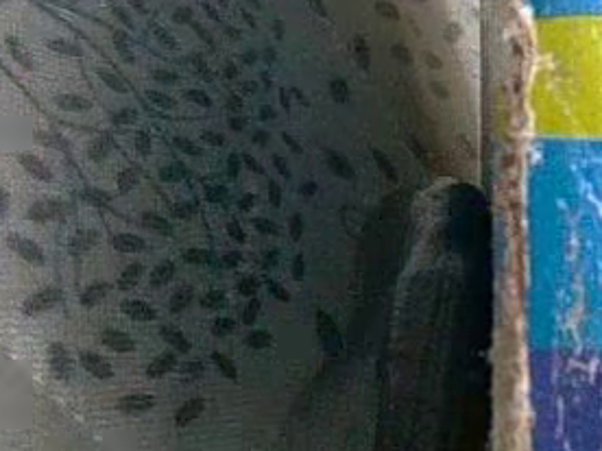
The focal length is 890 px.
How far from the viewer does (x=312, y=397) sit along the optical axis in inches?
2.91

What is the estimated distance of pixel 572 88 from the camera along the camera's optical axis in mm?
59

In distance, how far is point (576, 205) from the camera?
5.8 cm

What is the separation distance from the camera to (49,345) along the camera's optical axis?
0.337 feet

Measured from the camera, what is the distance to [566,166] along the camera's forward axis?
58mm

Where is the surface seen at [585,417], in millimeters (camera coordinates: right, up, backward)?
(18, -12, -55)

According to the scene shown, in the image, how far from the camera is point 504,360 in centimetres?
5.8

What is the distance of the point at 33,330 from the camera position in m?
0.103

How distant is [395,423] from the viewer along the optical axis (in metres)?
0.064

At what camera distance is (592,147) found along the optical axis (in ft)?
0.190
